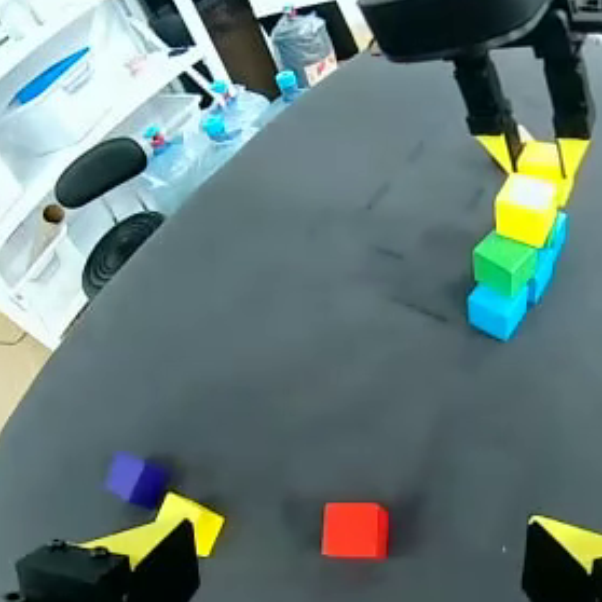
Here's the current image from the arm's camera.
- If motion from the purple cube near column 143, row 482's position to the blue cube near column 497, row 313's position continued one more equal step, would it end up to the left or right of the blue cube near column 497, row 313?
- Right.
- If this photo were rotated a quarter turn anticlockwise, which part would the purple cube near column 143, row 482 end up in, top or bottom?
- Bottom.
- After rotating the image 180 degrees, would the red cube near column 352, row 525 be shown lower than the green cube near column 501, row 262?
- No.
